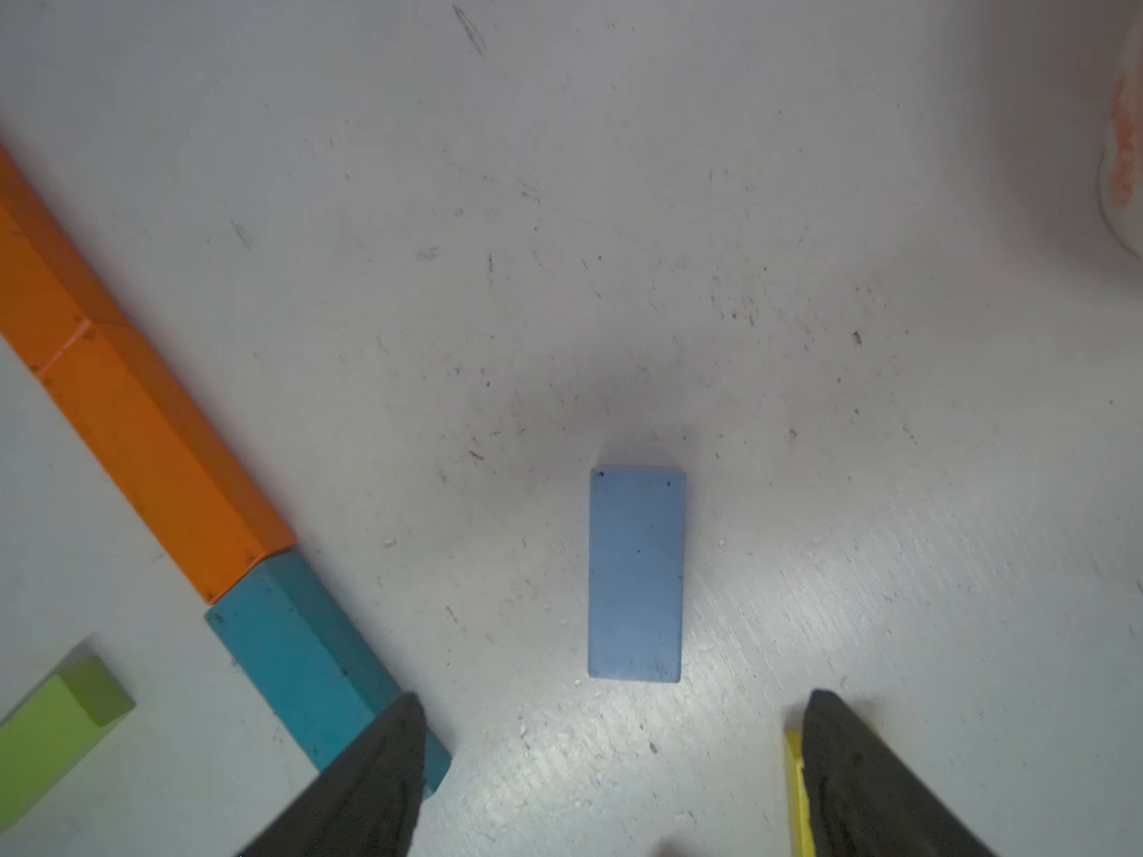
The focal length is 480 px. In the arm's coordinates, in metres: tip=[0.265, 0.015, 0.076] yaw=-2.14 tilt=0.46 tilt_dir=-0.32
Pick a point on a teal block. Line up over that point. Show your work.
Teal block: at (281, 623)
Spot straight below the gripper: (613, 619)
Offset right in the picture ≈ -0.108 m
Offset up in the picture ≈ -0.007 m
Picture right, in the arm's axes = (cos(yaw), sin(yaw)) = (cos(-2.14), sin(-2.14)) = (-0.539, -0.842)
Picture up, in the arm's axes = (-sin(yaw), cos(yaw)) = (0.842, -0.539)
Move = offset right × picture right + offset up × picture up = -0.108 × (-0.539, -0.842) + (-0.007) × (0.842, -0.539) = (0.052, 0.095) m
Target = tip + move = (0.265, 0.015) + (0.052, 0.095) = (0.317, 0.110) m
Length of the move = √(0.052² + 0.095²) = 0.108 m
Lined up already (within 0.02 m)? 0.108 ≥ 0.02, so no
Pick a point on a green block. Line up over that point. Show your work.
Green block: at (76, 706)
Spot straight below the gripper: (613, 619)
Offset right in the picture ≈ -0.188 m
Offset up in the picture ≈ -0.040 m
Picture right, in the arm's axes = (cos(yaw), sin(yaw)) = (cos(-2.14), sin(-2.14)) = (-0.539, -0.842)
Picture up, in the arm's axes = (-sin(yaw), cos(yaw)) = (0.842, -0.539)
Move = offset right × picture right + offset up × picture up = -0.188 × (-0.539, -0.842) + (-0.040) × (0.842, -0.539) = (0.068, 0.180) m
Target = tip + move = (0.265, 0.015) + (0.068, 0.180) = (0.333, 0.195) m
Length of the move = √(0.068² + 0.180²) = 0.192 m
Lined up already (within 0.02 m)? 0.192 ≥ 0.02, so no
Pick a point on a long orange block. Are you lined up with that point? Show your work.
Long orange block: at (28, 275)
Spot straight below the gripper: (613, 619)
Offset right in the picture ≈ -0.196 m
Offset up in the picture ≈ 0.099 m
Picture right, in the arm's axes = (cos(yaw), sin(yaw)) = (cos(-2.14), sin(-2.14)) = (-0.539, -0.842)
Picture up, in the arm's axes = (-sin(yaw), cos(yaw)) = (0.842, -0.539)
Move = offset right × picture right + offset up × picture up = -0.196 × (-0.539, -0.842) + 0.099 × (0.842, -0.539) = (0.189, 0.112) m
Target = tip + move = (0.265, 0.015) + (0.189, 0.112) = (0.454, 0.127) m
Length of the move = √(0.189² + 0.112²) = 0.220 m
Lined up (within 0.02 m)? 0.220 ≥ 0.02, so no
